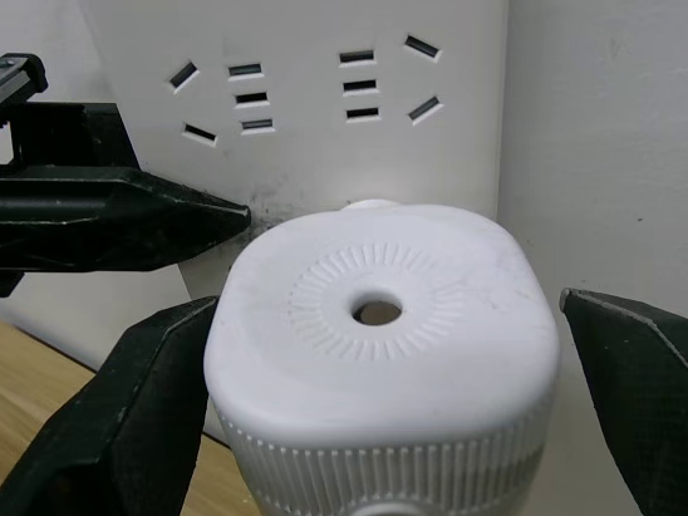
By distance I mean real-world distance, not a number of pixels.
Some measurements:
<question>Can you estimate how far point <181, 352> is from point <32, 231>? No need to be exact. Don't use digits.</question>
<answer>Six centimetres.</answer>
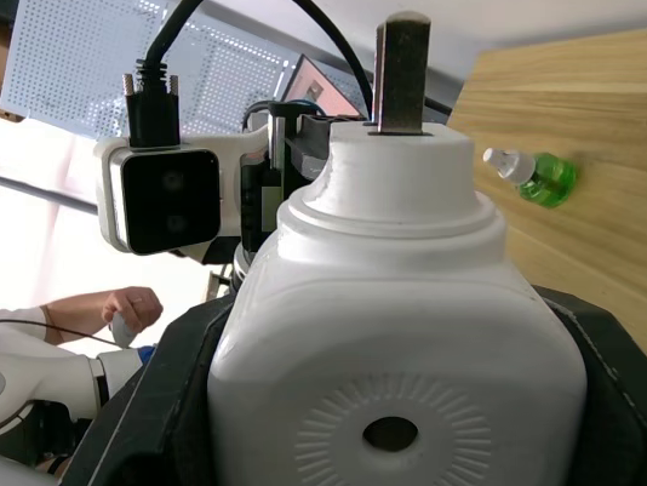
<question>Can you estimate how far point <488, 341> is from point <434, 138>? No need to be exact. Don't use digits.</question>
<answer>Three centimetres.</answer>
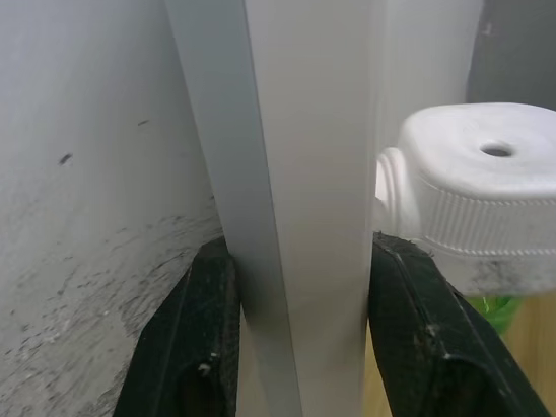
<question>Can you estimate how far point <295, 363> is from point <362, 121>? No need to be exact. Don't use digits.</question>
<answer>Six centimetres.</answer>
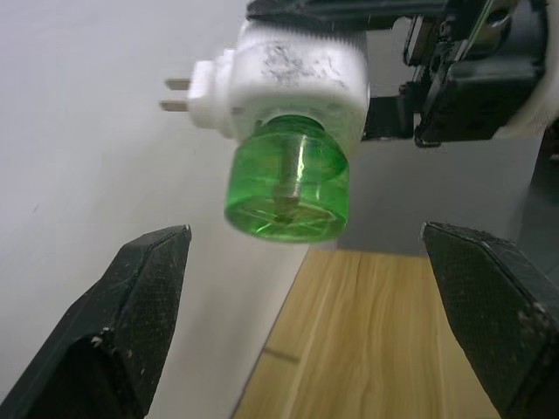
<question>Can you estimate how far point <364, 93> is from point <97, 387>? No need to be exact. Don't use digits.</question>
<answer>Ten centimetres.</answer>
